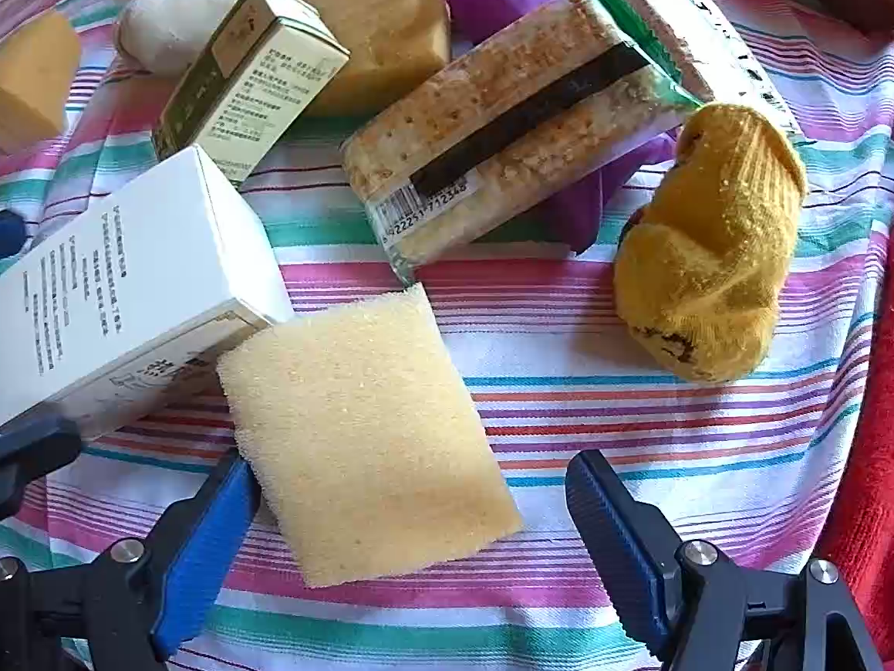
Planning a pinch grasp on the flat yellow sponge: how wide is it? Approximately 5.5 cm.
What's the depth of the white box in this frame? About 10.4 cm.
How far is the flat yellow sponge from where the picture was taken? 10.6 cm from the camera.
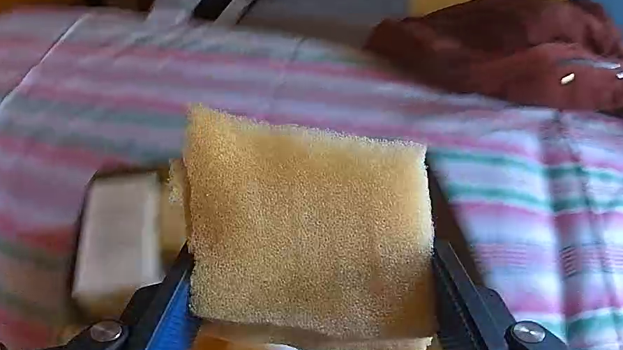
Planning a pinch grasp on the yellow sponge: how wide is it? Approximately 6.5 cm.
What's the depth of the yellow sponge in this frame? About 10.7 cm.
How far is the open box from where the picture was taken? 25.7 cm from the camera.
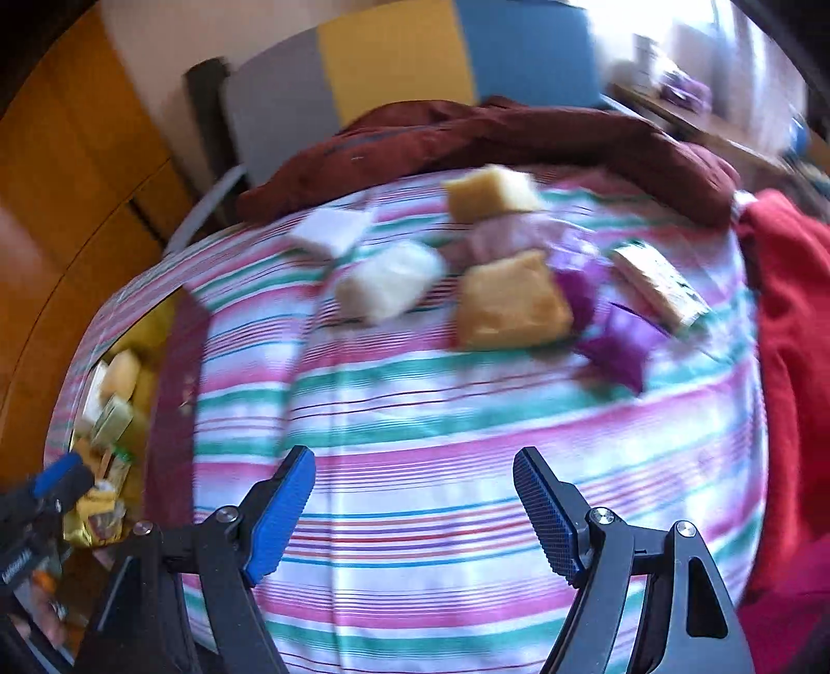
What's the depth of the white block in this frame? About 30.0 cm.
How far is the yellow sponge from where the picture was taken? 19.6 cm from the camera.
